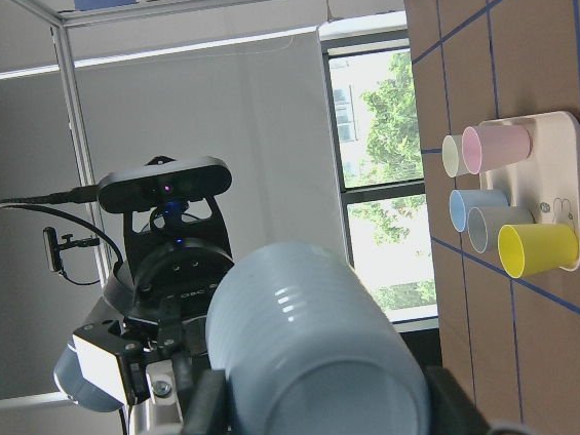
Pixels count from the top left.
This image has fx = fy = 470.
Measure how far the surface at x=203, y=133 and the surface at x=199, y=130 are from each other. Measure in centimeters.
2.4 centimeters
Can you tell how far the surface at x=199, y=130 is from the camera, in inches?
89.8 inches
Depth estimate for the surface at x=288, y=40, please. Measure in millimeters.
2204 millimeters
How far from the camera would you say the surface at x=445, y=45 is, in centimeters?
103.1 centimeters
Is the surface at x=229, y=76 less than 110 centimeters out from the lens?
nope
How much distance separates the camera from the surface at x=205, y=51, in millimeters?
2223 millimeters
